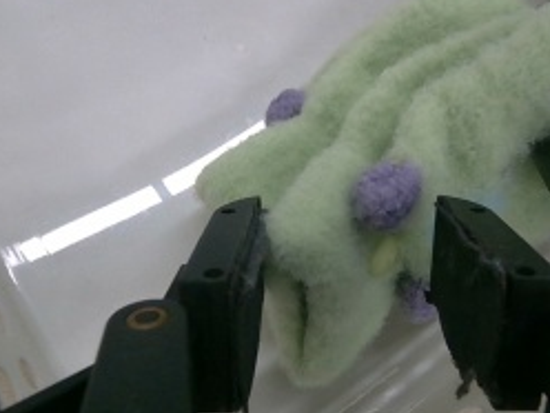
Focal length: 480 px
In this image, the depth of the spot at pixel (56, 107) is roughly 6.0 inches.
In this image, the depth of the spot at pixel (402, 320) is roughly 6.3 inches.
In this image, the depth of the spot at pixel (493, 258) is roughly 2.7 inches.
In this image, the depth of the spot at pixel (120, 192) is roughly 6.0 inches.
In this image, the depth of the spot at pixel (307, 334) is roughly 4.4 inches.
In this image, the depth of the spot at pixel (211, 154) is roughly 6.3 inches.
